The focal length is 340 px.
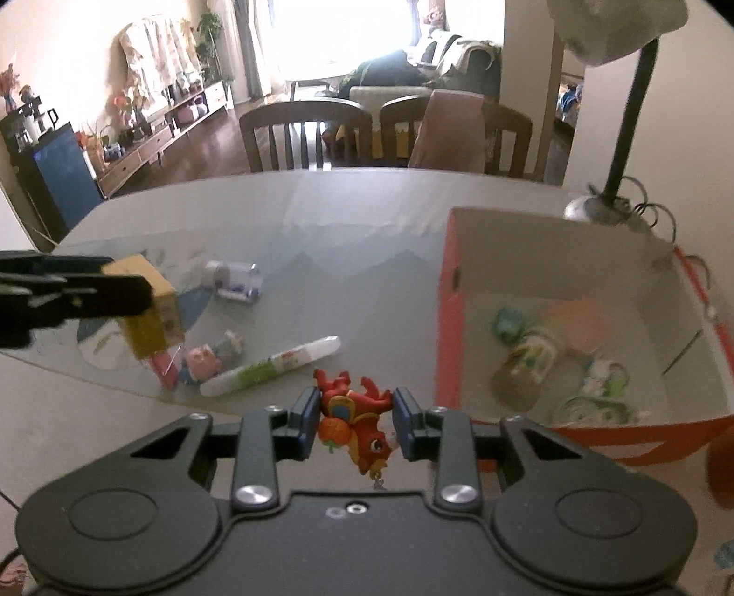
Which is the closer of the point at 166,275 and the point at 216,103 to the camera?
the point at 166,275

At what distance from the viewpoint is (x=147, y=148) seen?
237.2 centimetres

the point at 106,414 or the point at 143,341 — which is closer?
the point at 143,341

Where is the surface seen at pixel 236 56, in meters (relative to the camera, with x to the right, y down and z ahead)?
(-1.622, -3.095, 3.405)

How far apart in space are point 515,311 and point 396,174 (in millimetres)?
340

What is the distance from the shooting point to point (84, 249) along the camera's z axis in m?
0.500

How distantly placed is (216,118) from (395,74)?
284.3 centimetres

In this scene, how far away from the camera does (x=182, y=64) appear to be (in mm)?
2769

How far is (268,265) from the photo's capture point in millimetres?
413

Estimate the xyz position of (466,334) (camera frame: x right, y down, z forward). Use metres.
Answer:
(0.094, 0.034, 0.321)

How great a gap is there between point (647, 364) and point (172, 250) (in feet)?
2.072

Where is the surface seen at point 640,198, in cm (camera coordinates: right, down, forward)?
(59.1, -22.3, 55.5)

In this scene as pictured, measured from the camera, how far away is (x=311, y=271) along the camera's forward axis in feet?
1.311

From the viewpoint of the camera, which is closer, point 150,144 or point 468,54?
point 468,54

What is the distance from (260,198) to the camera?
531 millimetres

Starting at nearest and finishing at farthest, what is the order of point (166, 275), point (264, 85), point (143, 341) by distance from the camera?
point (143, 341) < point (166, 275) < point (264, 85)

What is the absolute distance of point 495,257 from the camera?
32.4 centimetres

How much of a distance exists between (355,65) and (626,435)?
373.7 centimetres

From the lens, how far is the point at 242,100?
3879 mm

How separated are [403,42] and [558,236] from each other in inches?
173.30

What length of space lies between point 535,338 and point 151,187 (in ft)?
10.220

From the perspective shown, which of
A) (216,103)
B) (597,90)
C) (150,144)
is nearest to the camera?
(597,90)

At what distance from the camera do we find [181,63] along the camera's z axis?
2742 mm
